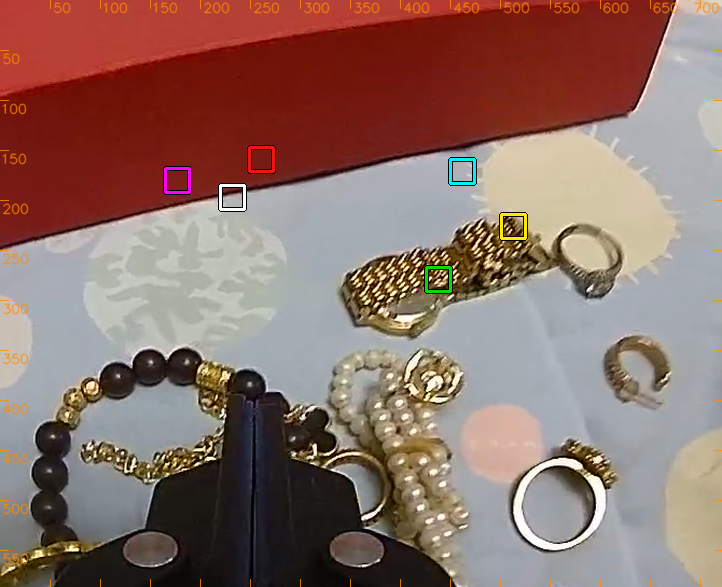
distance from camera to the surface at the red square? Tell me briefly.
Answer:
Looks like 176 millimeters.
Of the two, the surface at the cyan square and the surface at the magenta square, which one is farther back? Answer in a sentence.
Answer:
The surface at the cyan square is more distant.
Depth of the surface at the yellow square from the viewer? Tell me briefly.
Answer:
Close to 174 millimeters.
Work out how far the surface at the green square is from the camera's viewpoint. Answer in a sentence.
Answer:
Its depth is about 168 millimeters.
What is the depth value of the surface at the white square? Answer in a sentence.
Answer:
It's roughly 181 millimeters from the lens.
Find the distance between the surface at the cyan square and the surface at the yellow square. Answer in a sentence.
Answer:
It's about 31 millimeters.
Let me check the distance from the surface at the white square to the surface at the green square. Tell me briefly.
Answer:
61 millimeters or so.
